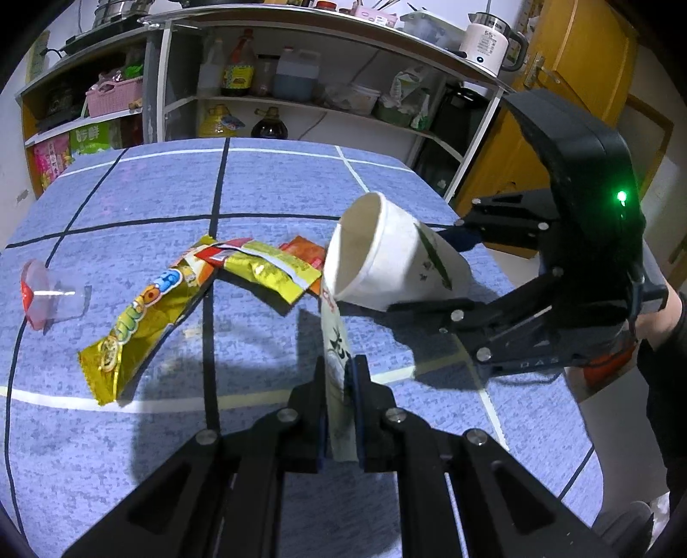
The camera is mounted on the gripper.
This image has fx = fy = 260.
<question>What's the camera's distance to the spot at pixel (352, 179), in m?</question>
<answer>0.312</answer>
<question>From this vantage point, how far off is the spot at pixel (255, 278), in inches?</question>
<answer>5.6</answer>
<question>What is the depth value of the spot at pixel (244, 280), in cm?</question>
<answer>16.8</answer>
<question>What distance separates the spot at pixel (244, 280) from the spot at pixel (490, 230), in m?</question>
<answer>0.170</answer>
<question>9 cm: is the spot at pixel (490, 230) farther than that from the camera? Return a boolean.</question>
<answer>true</answer>
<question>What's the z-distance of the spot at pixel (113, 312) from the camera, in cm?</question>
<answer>12.1</answer>
